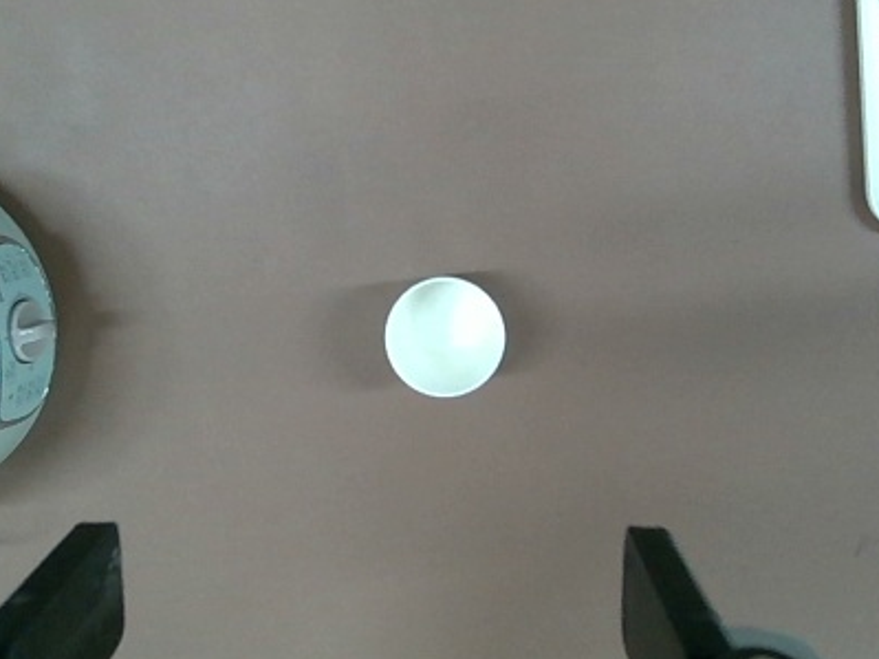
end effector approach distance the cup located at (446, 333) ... 39cm
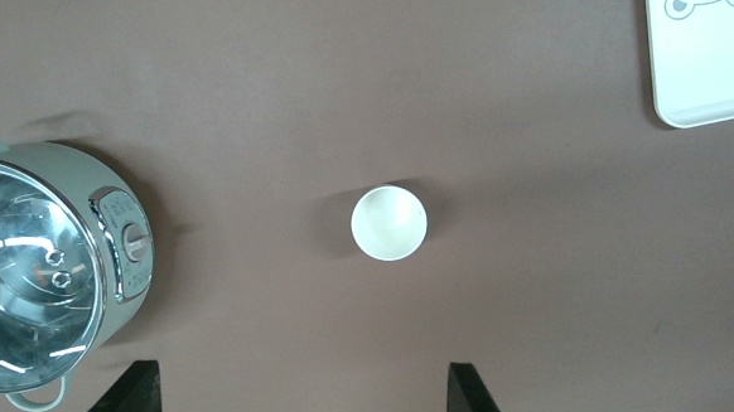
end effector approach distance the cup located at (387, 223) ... 35cm
